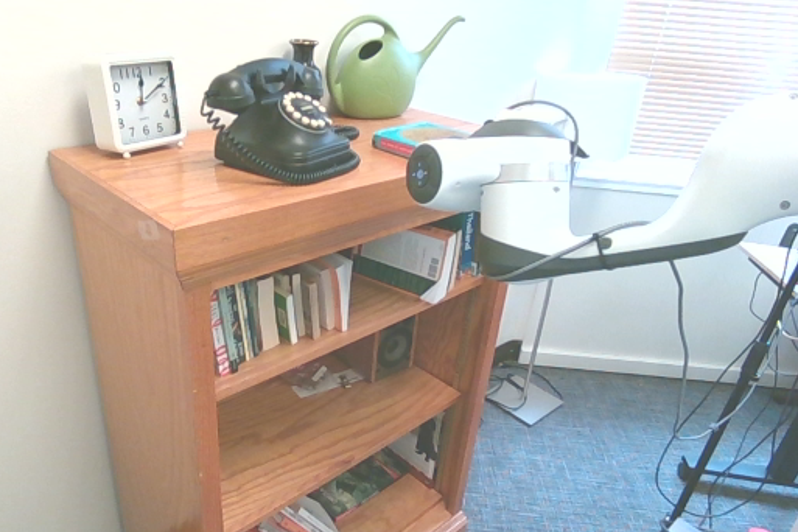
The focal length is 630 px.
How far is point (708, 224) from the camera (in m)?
0.584
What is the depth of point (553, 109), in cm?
80.2
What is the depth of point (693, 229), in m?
0.593
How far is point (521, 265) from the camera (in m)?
0.677
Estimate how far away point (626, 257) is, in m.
0.633
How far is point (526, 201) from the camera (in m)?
0.668
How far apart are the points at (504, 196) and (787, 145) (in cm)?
24.6
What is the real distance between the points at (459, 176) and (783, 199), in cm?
29.5
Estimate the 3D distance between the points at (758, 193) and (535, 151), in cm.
20.2
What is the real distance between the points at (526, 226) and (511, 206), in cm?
2.7
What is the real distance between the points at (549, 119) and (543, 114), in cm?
1.0
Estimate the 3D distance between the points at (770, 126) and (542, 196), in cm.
20.2
